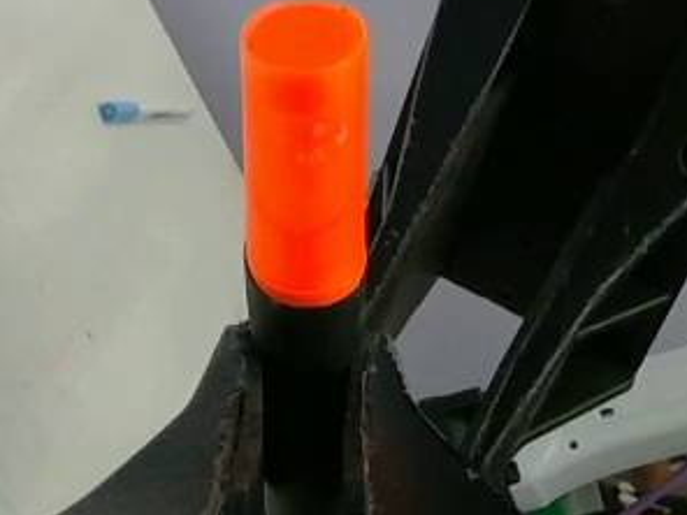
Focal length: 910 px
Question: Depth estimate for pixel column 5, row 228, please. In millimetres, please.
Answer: 425mm

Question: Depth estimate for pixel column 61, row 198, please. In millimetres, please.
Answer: 479mm

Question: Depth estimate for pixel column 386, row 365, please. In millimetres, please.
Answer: 124mm

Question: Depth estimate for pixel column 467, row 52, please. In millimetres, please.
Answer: 187mm

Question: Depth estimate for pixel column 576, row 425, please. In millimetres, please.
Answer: 522mm

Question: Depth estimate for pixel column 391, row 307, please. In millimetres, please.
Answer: 178mm

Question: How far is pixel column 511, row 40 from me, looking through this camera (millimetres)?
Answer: 188mm

